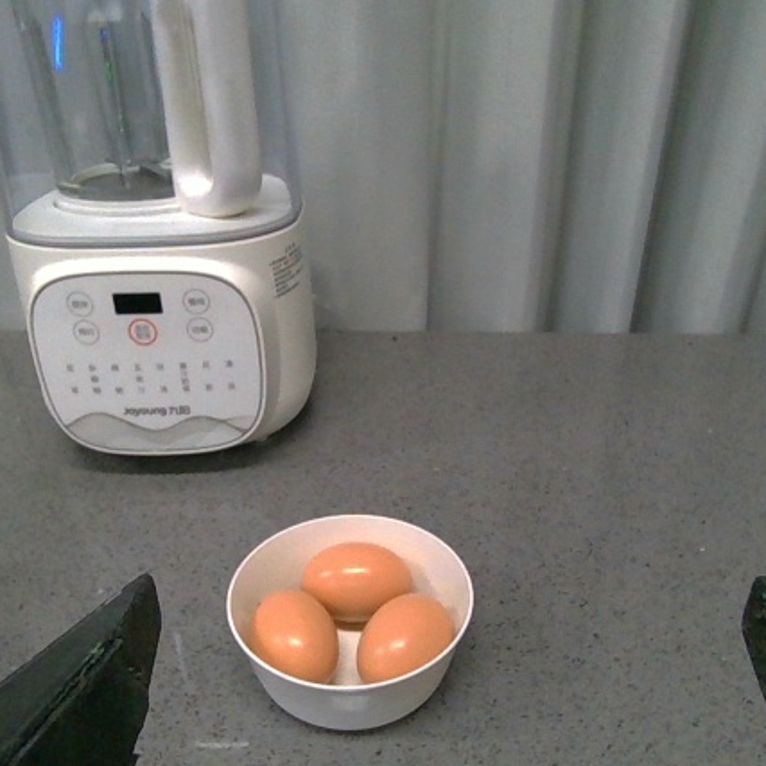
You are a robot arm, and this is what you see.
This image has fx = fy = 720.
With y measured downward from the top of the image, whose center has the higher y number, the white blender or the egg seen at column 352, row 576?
the egg
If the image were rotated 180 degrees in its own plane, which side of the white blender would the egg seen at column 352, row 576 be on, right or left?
left
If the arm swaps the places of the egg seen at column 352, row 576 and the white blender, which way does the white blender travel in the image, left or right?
right
